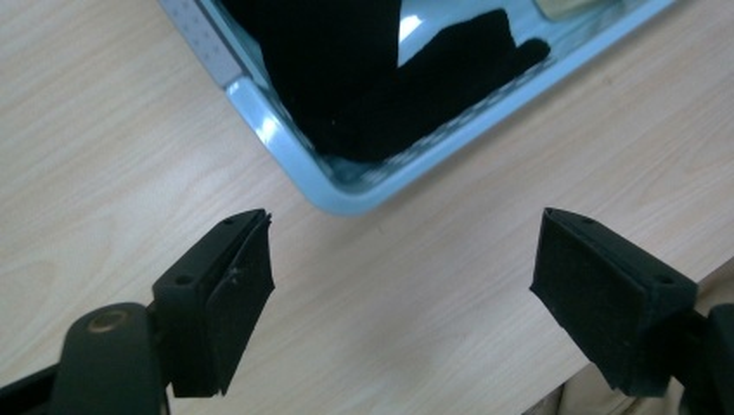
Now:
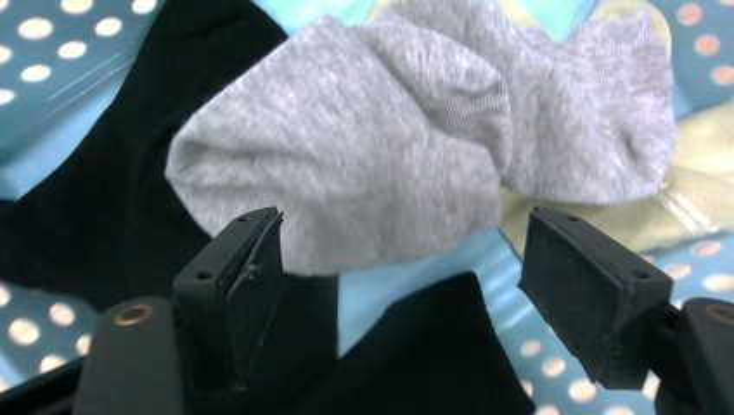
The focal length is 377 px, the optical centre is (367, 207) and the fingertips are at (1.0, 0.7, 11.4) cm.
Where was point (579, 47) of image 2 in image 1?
out of view
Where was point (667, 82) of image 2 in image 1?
out of view
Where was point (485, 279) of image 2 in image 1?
[511, 15]
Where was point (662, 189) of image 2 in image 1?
out of view
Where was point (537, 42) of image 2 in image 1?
out of view
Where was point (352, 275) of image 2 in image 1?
[411, 5]
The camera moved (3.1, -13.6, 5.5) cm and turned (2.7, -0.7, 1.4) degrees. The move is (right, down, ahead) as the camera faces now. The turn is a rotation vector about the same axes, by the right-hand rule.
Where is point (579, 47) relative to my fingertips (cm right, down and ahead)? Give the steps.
Match in image 1: out of view, so can't triangulate
Depth: about 13.4 cm
Right of the camera = (x - centre x) * depth / focal length = (579 - 367) * 13.4 / 377 = 7.5 cm
Down from the camera = (y - centre y) * depth / focal length = (47 - 207) * 13.4 / 377 = -5.7 cm
From the fingertips = (right, down, depth) - fingertips = (7.5, -5.7, 13.4) - (1.0, 0.7, 11.4) = (6.5, -6.4, 2.0) cm
Between the fingers? no
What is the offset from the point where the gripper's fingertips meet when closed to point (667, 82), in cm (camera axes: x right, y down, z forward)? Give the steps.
Match in image 1: out of view, so can't triangulate
Depth: about 14.4 cm
Right of the camera: about 11.6 cm
Down from the camera: about -4.9 cm
From the fingertips = (right, down, depth) - fingertips = (11.6, -4.9, 14.4) - (1.0, 0.7, 11.4) = (10.6, -5.6, 3.0) cm
Between the fingers? no
